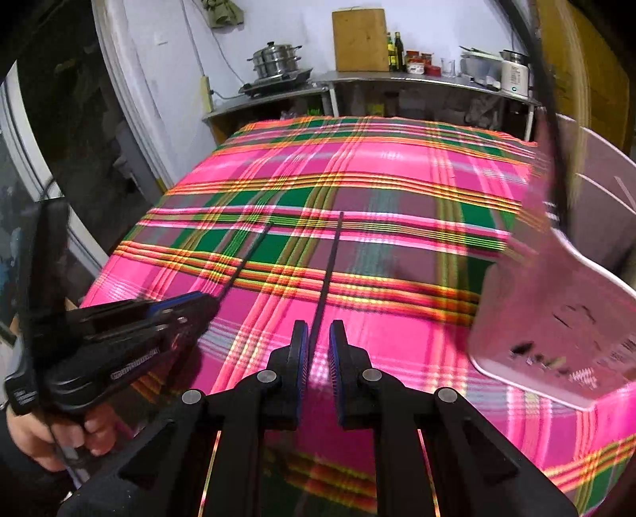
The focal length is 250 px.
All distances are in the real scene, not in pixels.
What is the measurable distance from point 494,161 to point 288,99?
1.128 meters

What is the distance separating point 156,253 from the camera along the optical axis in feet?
0.881

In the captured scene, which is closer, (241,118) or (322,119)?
(322,119)

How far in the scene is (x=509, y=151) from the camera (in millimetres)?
299

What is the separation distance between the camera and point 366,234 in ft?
0.708

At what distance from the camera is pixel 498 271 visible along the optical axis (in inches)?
5.68

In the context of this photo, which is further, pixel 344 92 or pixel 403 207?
pixel 344 92

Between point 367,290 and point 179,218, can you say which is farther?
point 179,218

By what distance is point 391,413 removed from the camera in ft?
0.198

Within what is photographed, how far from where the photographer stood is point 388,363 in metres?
0.142

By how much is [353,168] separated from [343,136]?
140 mm

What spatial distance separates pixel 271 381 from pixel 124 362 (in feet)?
0.262

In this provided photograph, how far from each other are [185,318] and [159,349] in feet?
0.143

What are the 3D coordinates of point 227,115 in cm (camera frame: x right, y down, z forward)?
(-52.5, -89.9, 118.1)

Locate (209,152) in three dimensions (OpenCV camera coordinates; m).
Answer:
(-0.629, -0.679, 1.243)

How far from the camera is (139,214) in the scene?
5.952ft

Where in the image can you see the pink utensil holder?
(556, 318)

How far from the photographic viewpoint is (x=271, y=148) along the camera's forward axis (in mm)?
404
